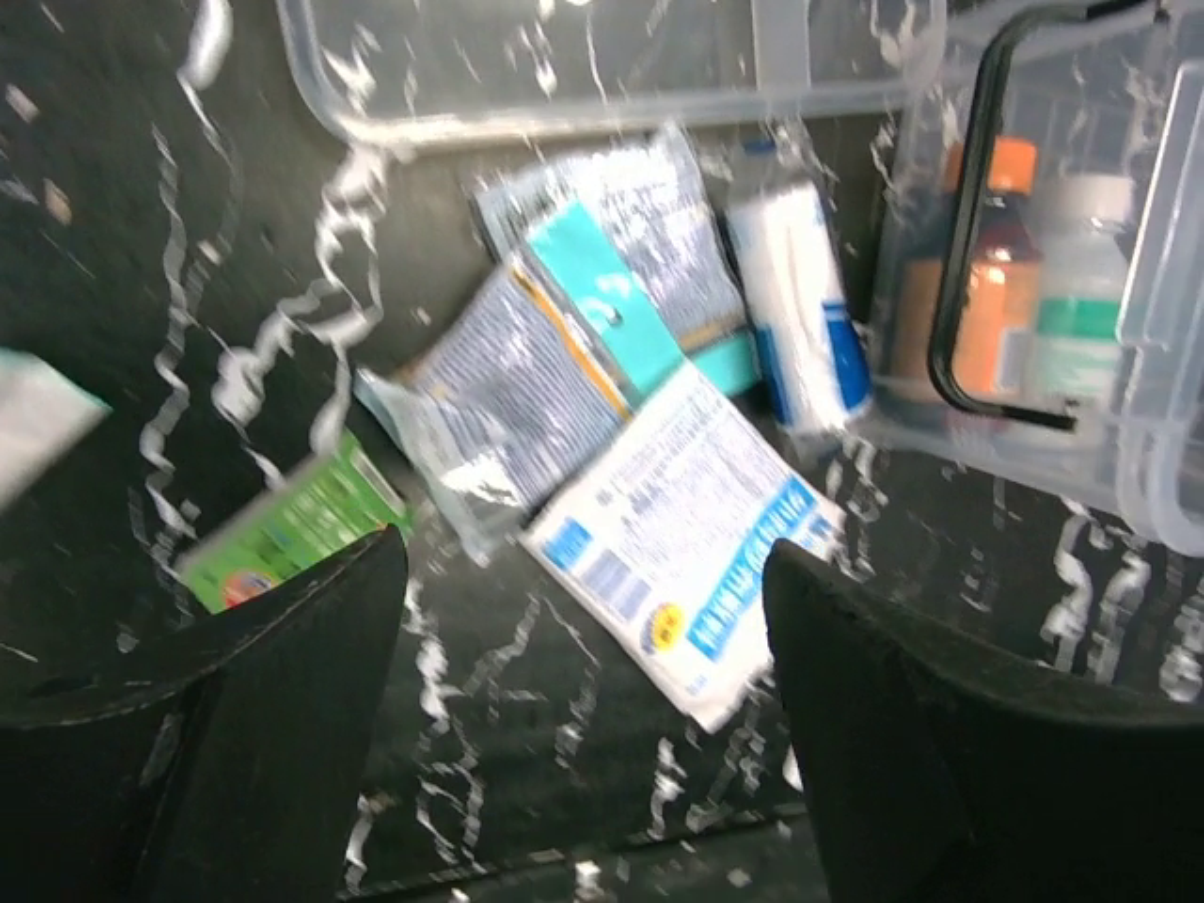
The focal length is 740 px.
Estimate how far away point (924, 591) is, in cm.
32.5
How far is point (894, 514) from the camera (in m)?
0.310
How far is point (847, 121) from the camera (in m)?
0.262
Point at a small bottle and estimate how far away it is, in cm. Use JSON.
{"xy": [1080, 215], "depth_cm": 25.7}
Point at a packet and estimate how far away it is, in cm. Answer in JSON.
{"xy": [659, 540], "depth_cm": 25.5}
